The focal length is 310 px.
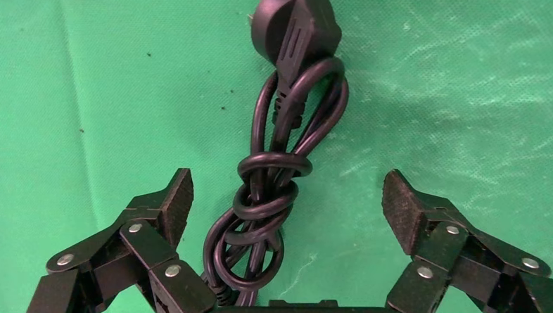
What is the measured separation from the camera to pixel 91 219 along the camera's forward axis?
0.224 meters

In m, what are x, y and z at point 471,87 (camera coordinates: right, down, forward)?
(0.095, -0.034, 0.151)

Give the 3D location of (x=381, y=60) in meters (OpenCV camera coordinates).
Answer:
(0.052, -0.048, 0.154)

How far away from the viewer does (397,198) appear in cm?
14.5

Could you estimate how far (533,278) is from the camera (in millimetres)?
89

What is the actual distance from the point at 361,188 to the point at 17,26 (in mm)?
229

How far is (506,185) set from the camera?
0.535 ft

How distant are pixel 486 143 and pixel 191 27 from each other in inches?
6.53

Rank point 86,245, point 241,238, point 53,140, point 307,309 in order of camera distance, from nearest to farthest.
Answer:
point 307,309, point 86,245, point 241,238, point 53,140

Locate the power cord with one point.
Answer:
[280,181]

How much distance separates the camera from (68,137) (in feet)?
0.666

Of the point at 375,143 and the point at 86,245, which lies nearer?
the point at 86,245

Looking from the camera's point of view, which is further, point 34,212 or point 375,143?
point 34,212

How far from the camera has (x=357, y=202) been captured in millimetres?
181

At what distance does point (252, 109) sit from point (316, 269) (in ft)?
0.368

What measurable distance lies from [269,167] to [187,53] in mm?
85

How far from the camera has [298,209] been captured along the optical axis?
0.620ft

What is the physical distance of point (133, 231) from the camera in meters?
0.103
